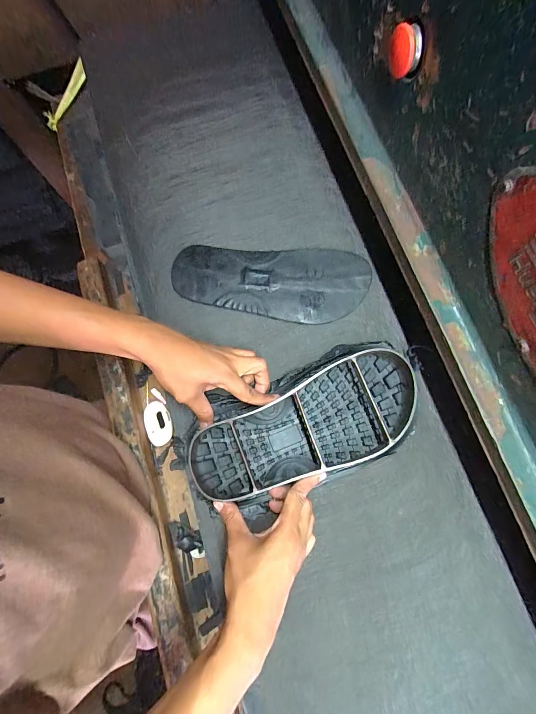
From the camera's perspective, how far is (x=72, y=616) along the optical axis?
289mm

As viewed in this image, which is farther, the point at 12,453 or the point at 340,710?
the point at 340,710

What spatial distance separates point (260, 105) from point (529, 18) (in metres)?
0.405

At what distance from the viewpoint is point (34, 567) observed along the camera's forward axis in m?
0.243

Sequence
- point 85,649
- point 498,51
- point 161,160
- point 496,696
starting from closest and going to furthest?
1. point 498,51
2. point 85,649
3. point 496,696
4. point 161,160

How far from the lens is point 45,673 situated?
28.0 cm

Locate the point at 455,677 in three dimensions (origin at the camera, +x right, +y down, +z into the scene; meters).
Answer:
(0.200, 0.343, 0.351)

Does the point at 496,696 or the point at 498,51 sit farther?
the point at 496,696

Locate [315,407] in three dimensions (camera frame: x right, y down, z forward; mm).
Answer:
(61, 66, 424)

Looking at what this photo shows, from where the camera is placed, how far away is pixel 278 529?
33.9 centimetres

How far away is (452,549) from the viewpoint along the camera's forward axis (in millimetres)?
380

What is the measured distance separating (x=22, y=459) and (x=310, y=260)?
1.280 ft

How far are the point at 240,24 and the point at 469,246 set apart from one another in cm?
58.2

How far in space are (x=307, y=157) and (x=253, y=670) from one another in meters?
0.623

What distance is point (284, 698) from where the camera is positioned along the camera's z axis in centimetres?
35.3

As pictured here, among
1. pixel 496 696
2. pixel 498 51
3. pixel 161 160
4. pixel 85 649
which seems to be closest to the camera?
pixel 498 51

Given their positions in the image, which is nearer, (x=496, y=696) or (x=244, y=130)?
(x=496, y=696)

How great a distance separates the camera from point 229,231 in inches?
18.95

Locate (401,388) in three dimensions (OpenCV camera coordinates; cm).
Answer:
(17.1, 4.0, 42.2)

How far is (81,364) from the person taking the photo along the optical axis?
55.2 cm

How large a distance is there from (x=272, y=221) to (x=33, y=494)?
1.418 ft

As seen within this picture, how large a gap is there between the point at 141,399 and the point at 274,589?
31.2 cm

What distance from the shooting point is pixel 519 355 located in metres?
0.287
